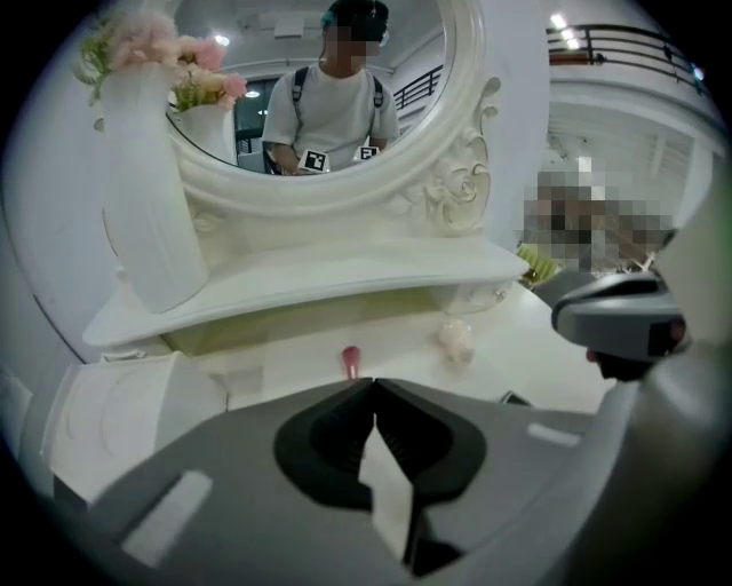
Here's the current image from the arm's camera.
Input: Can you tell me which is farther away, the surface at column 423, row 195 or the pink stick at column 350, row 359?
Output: The surface at column 423, row 195
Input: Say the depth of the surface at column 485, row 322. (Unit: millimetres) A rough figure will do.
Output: 259 millimetres
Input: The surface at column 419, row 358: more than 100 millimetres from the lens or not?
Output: Yes
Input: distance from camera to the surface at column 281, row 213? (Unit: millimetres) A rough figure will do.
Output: 191 millimetres
